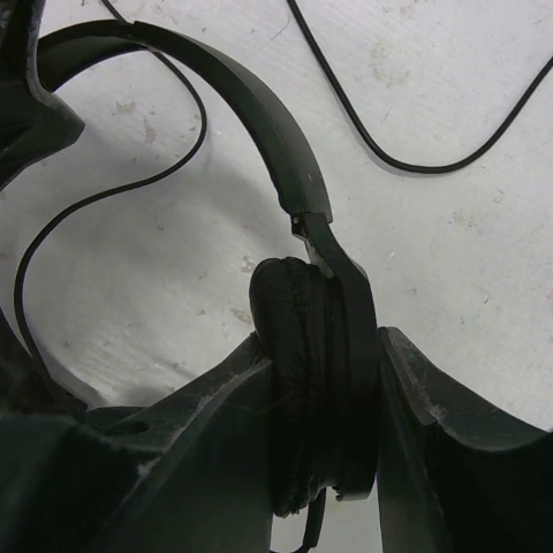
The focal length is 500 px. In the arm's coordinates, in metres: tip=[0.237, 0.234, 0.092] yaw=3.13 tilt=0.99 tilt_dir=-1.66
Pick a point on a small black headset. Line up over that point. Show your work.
Small black headset: pixel (311, 304)
Where the gripper would land: (327, 336)
Error right in the image ≈ -0.007 m
Error up in the image ≈ 0.009 m
Image right, in the arm's axes = (cos(yaw), sin(yaw)) = (cos(3.13), sin(3.13)) = (-1.000, 0.012)
Image up, in the arm's axes = (-sin(yaw), cos(yaw)) = (-0.012, -1.000)
Move = error right * image right + error up * image up = -0.007 * (-1.000, 0.012) + 0.009 * (-0.012, -1.000) = (0.007, -0.009) m
New position = tip + move = (0.237, 0.234) + (0.007, -0.009) = (0.244, 0.225) m
Length of the move = sqrt(0.007^2 + (-0.009)^2) = 0.011 m
Lined up before moving (within 0.02 m)? 0.011 < 0.02, so yes
